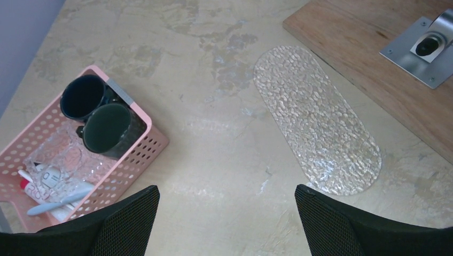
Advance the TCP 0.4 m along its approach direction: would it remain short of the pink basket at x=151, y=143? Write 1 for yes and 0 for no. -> 0
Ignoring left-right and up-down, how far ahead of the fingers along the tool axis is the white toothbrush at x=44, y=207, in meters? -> 0.133 m
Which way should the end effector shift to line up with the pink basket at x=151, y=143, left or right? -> left
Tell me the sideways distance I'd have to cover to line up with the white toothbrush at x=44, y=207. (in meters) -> 0.330 m to the left
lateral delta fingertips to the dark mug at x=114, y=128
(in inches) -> 7.6 in to the left
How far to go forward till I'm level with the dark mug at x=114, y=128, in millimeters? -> 214 mm
